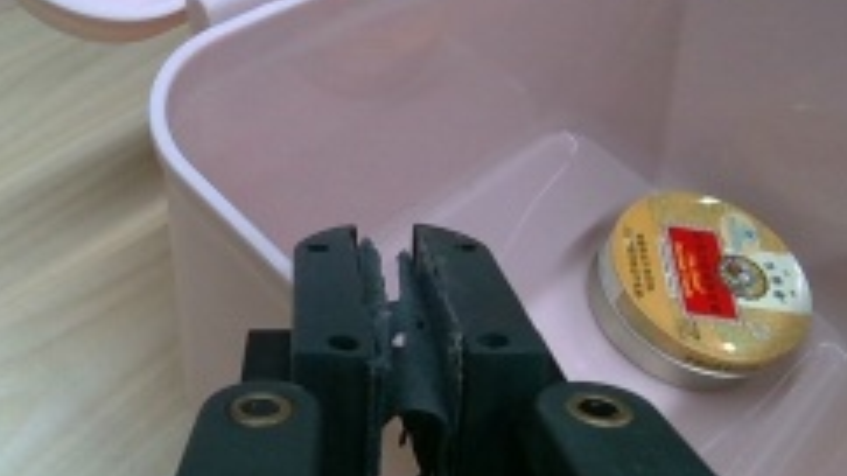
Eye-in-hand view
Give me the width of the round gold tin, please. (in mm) ~66 millimeters
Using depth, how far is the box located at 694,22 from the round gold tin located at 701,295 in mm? ~94 millimeters
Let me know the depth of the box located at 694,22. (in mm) ~260 millimeters
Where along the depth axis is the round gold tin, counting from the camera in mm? ~246 millimeters
